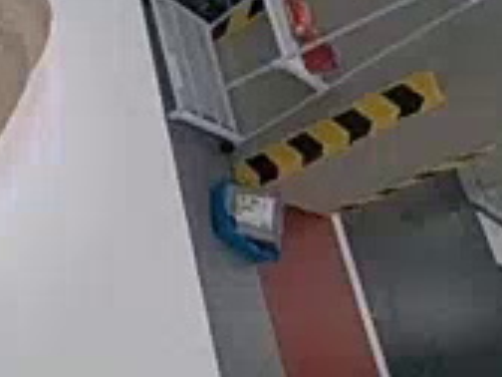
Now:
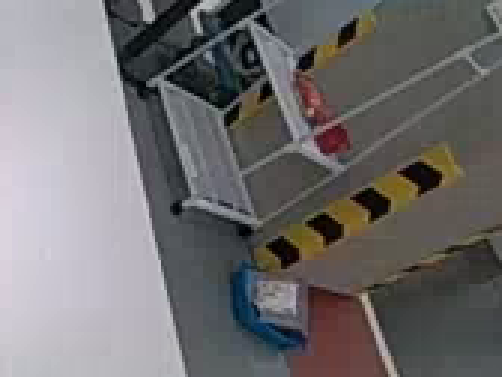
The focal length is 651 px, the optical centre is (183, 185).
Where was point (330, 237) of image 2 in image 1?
[309, 156]
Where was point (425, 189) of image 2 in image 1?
[406, 113]
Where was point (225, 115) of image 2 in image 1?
[213, 28]
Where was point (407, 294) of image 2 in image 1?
[377, 219]
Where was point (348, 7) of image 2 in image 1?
out of view
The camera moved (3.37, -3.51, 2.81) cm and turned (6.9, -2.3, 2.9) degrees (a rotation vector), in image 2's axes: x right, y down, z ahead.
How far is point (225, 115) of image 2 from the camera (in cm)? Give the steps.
In image 1: (213, 28)
Lens distortion: small
Without the rotation = (213, 28) rotated by (-6.9, 2.3, -2.9) degrees = (232, 107)
Parallax in y = 107 - 115 = -8 px, too small to triangulate
Depth ≈ 273.1 cm
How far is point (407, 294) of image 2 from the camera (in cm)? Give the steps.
In image 1: (377, 219)
Lens distortion: small
Without the rotation = (377, 219) rotated by (-6.9, 2.3, -2.9) degrees = (412, 289)
Parallax in x = 412 - 407 = 5 px, too small to triangulate
Depth ≈ 360.4 cm
